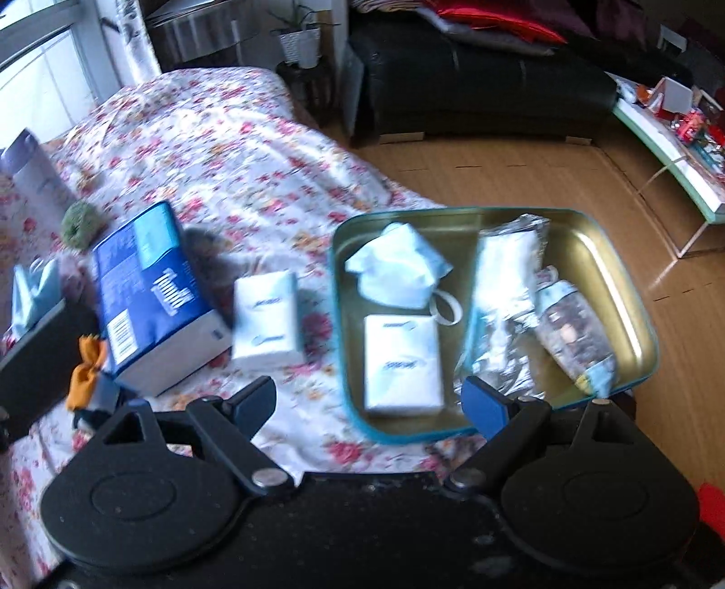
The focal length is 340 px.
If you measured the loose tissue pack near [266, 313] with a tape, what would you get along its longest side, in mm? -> That's around 78 mm.
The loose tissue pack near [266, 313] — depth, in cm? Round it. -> Roughly 25 cm.
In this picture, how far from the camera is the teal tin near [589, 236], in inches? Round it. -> About 13 in from the camera.
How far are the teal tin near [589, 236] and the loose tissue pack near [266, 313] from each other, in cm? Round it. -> 36 cm or so.
